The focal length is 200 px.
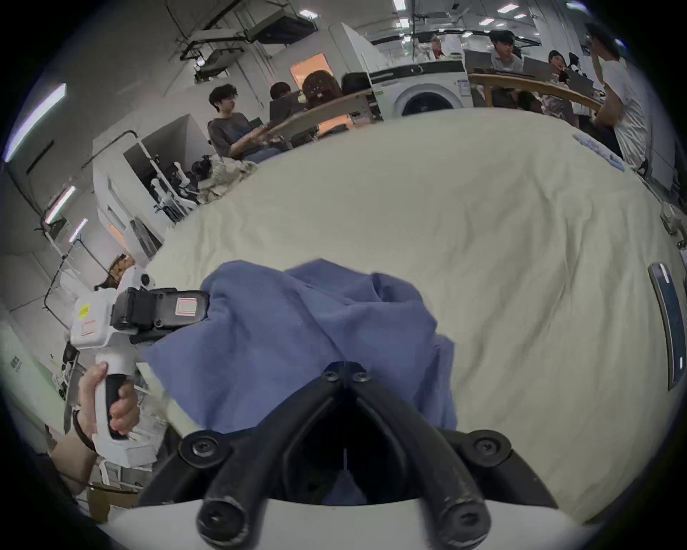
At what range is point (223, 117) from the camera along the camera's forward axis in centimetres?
118.7

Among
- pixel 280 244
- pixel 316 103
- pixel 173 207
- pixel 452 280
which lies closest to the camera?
pixel 452 280

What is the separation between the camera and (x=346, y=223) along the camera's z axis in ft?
0.833

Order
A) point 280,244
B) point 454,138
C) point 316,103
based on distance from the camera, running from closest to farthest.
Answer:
point 280,244 < point 454,138 < point 316,103

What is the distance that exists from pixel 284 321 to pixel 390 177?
26.5cm

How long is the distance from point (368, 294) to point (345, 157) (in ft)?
1.371

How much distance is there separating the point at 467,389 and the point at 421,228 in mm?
158

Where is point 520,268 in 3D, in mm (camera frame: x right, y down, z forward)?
(149, -6, 129)

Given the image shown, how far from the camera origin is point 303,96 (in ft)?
3.262

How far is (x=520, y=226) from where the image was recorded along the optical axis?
151 millimetres

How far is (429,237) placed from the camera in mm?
189

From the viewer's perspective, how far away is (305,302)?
0.186 m

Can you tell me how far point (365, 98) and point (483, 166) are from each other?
4.024 feet

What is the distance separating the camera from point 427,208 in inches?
8.56

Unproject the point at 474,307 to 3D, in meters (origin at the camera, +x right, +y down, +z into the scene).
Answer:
(0.098, 0.024, 0.131)

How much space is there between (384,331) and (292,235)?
197mm

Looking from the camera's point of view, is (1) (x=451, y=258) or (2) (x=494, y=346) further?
(1) (x=451, y=258)

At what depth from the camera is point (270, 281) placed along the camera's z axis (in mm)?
207

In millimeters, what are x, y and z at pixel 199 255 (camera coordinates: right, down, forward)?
(-347, -48, 409)

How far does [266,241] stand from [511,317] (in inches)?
12.73

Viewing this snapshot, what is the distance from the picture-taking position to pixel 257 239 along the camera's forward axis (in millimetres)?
324

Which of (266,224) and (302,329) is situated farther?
(266,224)
